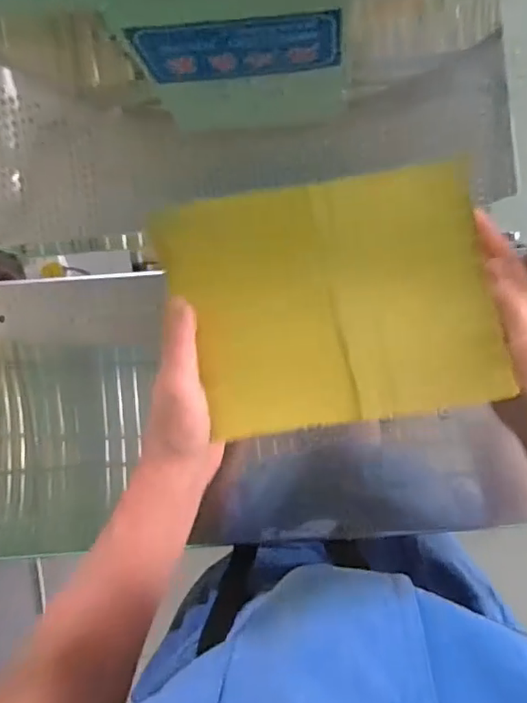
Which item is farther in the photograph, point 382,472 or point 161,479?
point 382,472

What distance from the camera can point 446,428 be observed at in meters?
0.648

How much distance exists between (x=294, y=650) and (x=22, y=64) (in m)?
0.996

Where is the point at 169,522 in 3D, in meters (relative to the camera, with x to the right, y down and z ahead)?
(-0.059, 0.111, 0.364)

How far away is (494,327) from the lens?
13.22 inches

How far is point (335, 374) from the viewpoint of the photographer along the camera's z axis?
36.0 centimetres

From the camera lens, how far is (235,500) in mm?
703

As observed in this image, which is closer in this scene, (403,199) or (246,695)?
(246,695)

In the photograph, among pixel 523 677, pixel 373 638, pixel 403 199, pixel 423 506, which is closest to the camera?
pixel 523 677

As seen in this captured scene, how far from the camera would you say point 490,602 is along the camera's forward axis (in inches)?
20.43

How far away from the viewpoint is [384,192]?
0.337 meters

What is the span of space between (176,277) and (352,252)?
0.381 ft

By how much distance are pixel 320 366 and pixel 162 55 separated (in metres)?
0.471

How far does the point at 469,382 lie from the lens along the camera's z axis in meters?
0.344

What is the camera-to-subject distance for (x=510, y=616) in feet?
1.696

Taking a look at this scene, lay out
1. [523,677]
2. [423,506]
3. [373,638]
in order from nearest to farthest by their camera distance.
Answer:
1. [523,677]
2. [373,638]
3. [423,506]

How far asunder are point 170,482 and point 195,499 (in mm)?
31

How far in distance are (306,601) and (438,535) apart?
0.420 m

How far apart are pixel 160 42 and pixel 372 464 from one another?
56.1 centimetres

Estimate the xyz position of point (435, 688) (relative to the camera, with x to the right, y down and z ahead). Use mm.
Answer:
(71, 137, 219)

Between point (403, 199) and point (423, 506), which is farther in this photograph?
point (423, 506)

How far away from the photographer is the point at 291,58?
2.099ft

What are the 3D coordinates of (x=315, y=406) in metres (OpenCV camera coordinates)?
(0.037, 0.036, 0.364)
